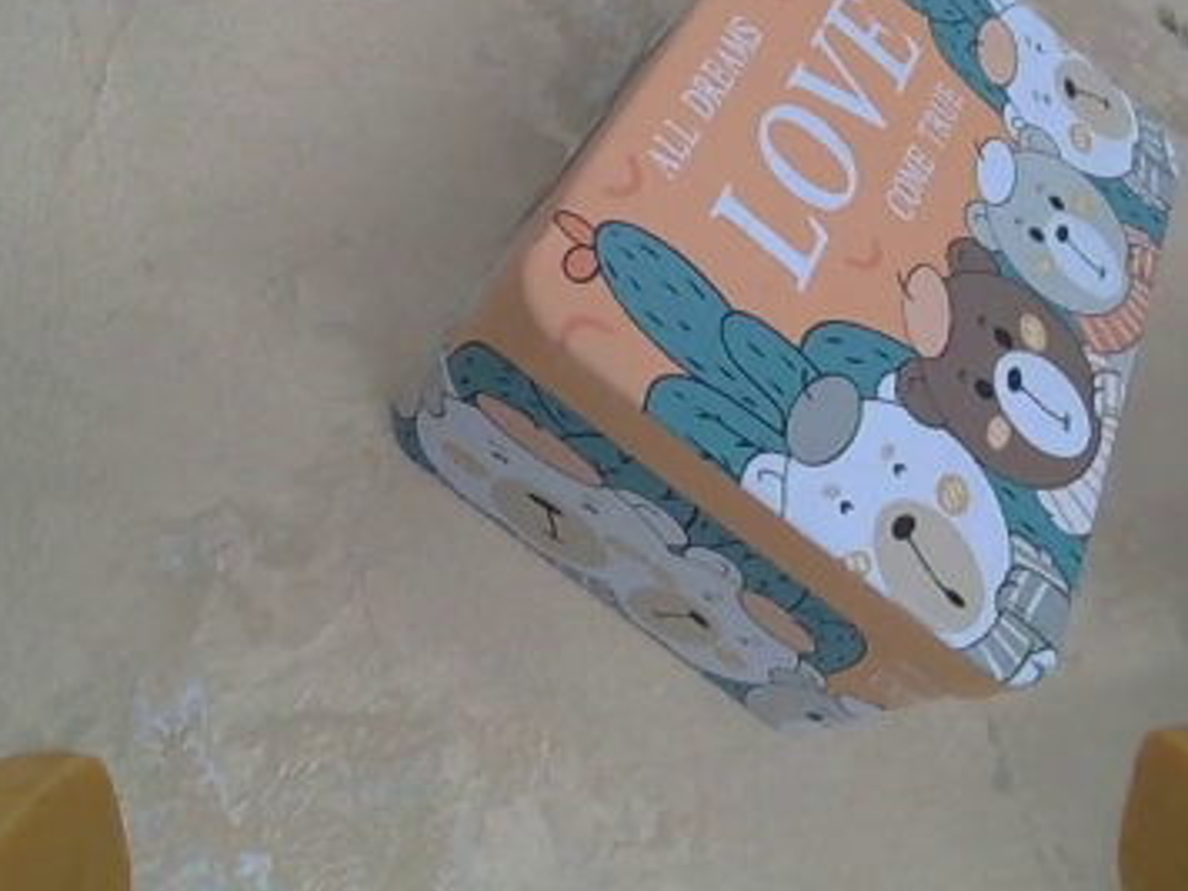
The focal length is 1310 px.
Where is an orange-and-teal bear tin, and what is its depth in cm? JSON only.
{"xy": [789, 372], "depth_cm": 24.6}
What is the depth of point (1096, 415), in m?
0.282
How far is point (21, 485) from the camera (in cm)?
24.3
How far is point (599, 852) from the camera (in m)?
0.267
